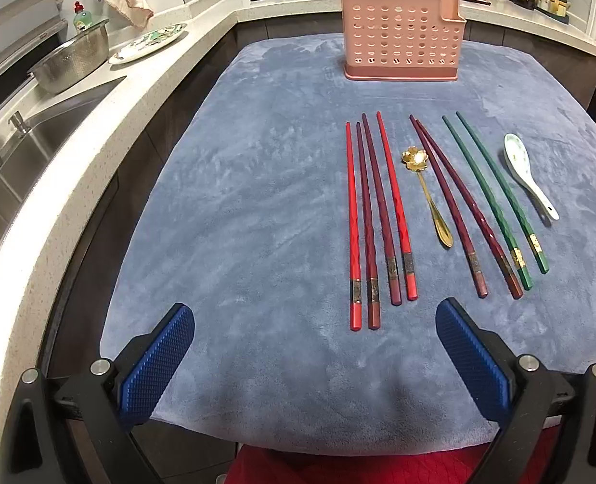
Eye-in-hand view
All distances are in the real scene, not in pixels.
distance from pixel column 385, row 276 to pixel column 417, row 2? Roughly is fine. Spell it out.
Thirty-six centimetres.

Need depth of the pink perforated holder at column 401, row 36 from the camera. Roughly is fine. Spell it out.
Thirty-two centimetres.

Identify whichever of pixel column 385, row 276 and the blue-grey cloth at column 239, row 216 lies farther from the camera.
The blue-grey cloth at column 239, row 216.

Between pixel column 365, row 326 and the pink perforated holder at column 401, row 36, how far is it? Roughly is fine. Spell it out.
Thirty-eight centimetres.

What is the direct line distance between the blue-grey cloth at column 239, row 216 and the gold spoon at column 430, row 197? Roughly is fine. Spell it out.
Eighteen centimetres.

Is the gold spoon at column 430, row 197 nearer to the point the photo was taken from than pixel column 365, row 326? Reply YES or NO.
NO.

